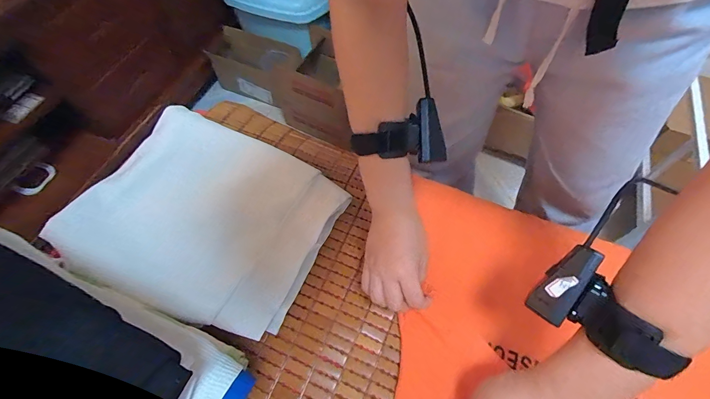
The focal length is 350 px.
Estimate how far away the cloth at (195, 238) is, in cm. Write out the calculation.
Endpoints: (51, 218), (278, 330)
Real span: about 32.7 cm
Apparent span = sqrt((278 - 51)^2 + (330 - 218)^2) = 253 px
Distance from the camera = focal length * real span / apparent span = 350 * 32.7 / 253 = 45.2 cm
